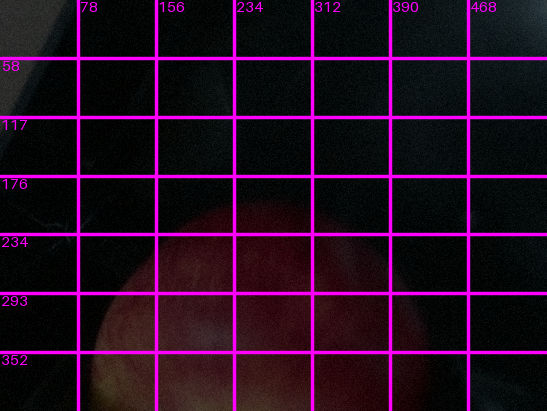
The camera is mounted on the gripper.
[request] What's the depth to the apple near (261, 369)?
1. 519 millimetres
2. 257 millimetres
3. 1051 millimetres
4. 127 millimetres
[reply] 4
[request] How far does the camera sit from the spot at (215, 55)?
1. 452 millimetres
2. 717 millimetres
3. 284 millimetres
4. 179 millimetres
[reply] 3
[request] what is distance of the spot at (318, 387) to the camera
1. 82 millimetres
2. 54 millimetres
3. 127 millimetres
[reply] 3
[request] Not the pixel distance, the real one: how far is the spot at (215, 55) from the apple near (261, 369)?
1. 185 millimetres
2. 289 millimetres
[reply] 1
